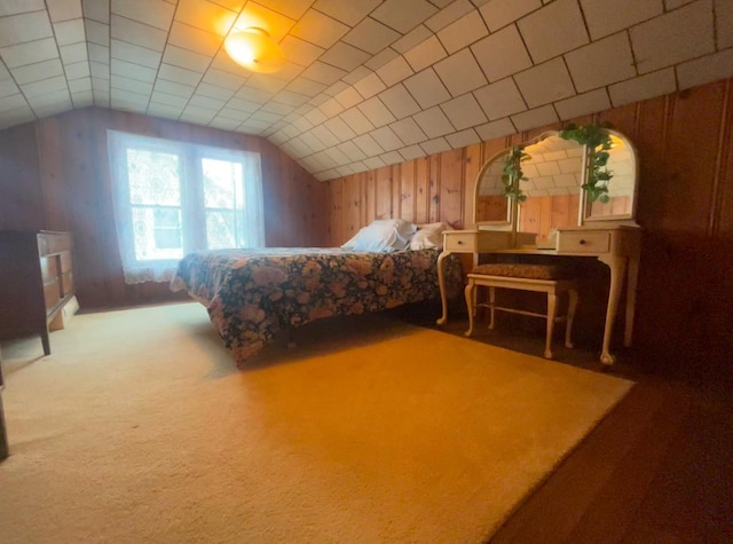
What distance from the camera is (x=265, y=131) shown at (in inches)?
157

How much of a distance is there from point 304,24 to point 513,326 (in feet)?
8.82

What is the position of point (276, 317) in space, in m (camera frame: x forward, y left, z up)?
(1.85, 0.54, -0.28)

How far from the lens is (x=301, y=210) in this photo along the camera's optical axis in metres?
4.60

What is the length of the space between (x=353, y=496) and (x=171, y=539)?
0.44 meters

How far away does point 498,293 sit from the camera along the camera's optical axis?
2682 mm

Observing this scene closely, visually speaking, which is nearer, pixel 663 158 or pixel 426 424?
pixel 426 424

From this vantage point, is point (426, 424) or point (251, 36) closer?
point (426, 424)

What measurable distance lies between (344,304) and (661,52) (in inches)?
89.6

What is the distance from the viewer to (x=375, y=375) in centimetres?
162

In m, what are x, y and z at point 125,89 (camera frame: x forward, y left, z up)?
(2.85, 2.25, 1.70)

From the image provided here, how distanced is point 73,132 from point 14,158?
0.54 m

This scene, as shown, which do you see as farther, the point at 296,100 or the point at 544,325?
the point at 296,100

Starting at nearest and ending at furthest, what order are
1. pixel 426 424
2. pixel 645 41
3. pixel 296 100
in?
pixel 426 424 < pixel 645 41 < pixel 296 100

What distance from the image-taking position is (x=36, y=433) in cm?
113

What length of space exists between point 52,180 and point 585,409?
4.64 meters

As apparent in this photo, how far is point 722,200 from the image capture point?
1.69 meters

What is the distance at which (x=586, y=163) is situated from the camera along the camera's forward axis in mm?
2062

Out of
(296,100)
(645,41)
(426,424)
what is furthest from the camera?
(296,100)

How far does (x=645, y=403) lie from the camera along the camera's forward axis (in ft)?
4.43

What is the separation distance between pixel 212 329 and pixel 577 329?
285 centimetres

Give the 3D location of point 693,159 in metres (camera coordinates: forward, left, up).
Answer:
(1.76, -1.88, 0.64)

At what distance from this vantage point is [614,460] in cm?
100
